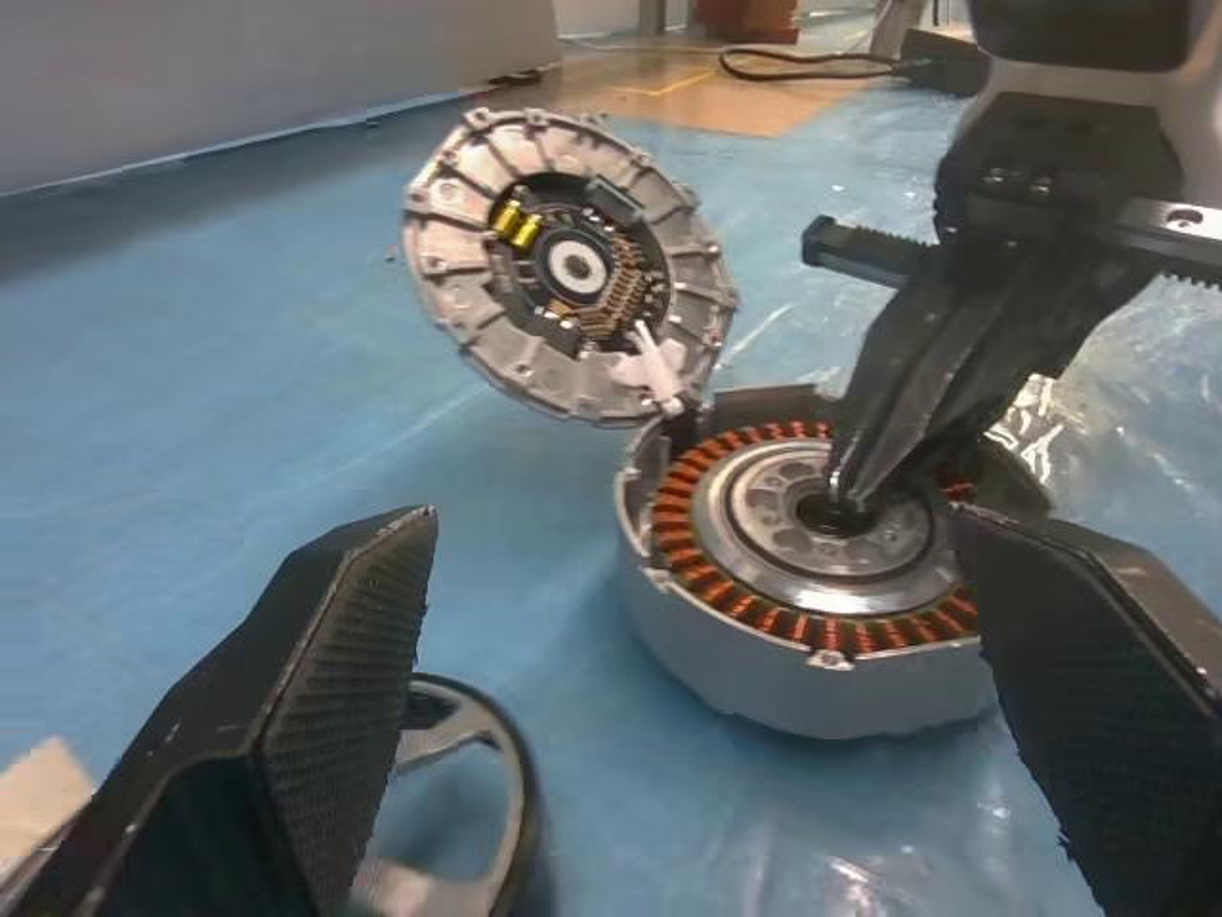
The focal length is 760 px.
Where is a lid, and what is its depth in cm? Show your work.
Location: (569, 268)
Edges: (430, 159), (707, 375)
Size in the image = √((707 - 430)² + (375 - 159)²) = 351 px
Physical size ≈ 8.8 cm
Depth = focal length × physical size / size in the image = 760 × 8.8 / 351 = 19.1 cm
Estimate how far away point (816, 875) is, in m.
0.139
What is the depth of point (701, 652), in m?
0.145
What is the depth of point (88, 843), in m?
0.053
